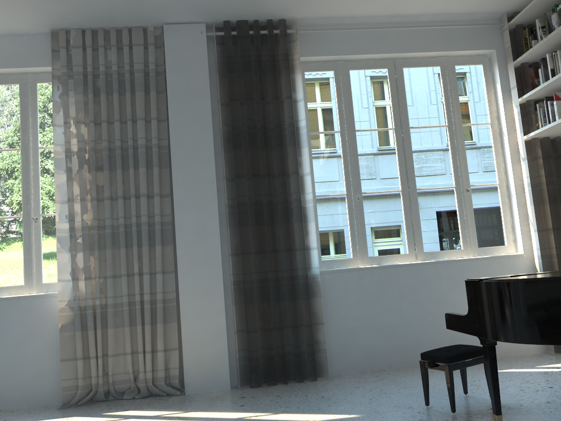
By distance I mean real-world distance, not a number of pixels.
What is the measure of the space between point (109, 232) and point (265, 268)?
1355 mm

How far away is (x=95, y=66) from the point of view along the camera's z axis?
4.35m

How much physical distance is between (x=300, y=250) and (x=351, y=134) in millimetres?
1257

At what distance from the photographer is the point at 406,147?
4.66m

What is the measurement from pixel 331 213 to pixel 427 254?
0.98 meters

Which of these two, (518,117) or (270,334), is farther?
(518,117)

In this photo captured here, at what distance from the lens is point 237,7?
420 centimetres

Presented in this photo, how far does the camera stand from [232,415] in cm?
329

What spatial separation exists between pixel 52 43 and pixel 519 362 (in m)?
4.95

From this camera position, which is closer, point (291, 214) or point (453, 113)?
point (291, 214)

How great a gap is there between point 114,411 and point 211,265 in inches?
52.6

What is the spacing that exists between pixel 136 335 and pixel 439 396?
2427 mm

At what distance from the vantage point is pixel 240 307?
4.22m

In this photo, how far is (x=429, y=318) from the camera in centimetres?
438

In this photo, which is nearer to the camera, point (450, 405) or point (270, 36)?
point (450, 405)

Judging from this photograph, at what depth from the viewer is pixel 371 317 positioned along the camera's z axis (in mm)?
4335

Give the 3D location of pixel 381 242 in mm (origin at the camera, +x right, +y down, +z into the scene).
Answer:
(938, 236, 4531)

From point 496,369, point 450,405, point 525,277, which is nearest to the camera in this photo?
point 525,277

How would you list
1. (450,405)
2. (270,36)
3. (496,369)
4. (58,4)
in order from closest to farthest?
(496,369), (450,405), (58,4), (270,36)

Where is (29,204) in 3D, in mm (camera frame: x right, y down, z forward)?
(-2201, -105, 4266)

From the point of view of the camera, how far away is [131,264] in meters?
4.15

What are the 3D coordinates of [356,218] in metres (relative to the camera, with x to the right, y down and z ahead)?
(0.71, 0.02, 4.52)

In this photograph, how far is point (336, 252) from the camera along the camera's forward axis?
4.48 m
